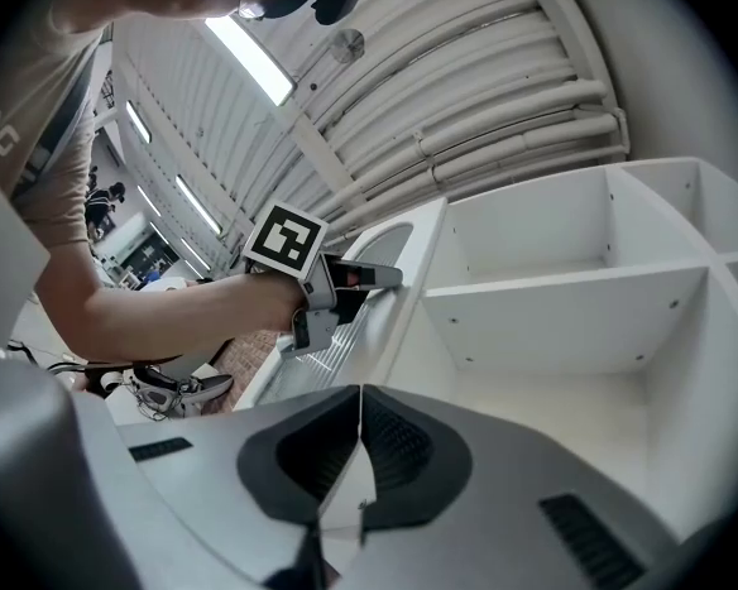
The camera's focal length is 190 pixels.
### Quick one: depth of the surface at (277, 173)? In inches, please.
Close to 66.7 inches.

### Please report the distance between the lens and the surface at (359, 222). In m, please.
1.382 meters, roughly.

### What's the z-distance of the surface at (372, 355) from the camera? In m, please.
About 0.219 meters from the camera.

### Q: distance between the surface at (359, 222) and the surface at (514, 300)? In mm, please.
Somewhere around 1322 millimeters.

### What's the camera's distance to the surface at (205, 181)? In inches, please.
About 80.0 inches.

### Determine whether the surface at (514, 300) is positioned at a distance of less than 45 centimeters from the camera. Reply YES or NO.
YES.

